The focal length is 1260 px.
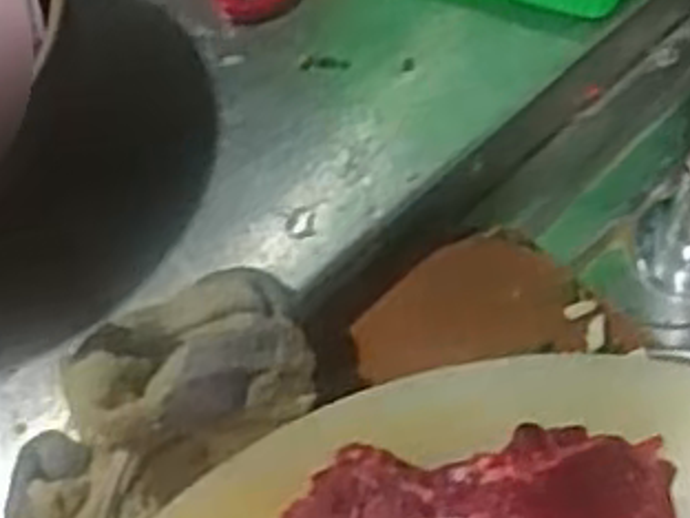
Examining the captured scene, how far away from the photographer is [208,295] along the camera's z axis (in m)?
0.517

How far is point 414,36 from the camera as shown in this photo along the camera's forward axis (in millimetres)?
604

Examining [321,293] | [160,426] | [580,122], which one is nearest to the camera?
[160,426]

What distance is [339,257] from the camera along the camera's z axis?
0.551 metres

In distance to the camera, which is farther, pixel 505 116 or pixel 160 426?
pixel 505 116

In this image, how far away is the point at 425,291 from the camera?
0.563 metres

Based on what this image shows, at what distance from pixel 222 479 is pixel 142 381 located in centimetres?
4.6

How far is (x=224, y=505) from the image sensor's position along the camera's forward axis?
470 millimetres

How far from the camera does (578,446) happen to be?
426mm

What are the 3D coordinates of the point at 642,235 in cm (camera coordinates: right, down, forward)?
(14.3, -1.1, 59.5)

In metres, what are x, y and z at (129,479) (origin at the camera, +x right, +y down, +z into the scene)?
(-0.079, 0.080, 0.483)

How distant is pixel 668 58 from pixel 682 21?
21 millimetres

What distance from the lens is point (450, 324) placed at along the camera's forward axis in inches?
21.83

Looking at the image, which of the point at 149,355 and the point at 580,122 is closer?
the point at 149,355

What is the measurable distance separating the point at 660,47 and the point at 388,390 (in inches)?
10.36

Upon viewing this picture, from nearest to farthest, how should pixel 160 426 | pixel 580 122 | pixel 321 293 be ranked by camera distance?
pixel 160 426 < pixel 321 293 < pixel 580 122

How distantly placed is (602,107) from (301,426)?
246 millimetres

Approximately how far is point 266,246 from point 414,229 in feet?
0.222

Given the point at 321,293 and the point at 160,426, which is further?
the point at 321,293

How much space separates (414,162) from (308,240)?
60 mm

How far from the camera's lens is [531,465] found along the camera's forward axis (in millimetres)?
415

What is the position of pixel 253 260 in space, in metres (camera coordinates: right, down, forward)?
(-0.039, 0.000, 0.552)

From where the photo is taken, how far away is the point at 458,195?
58.0 centimetres
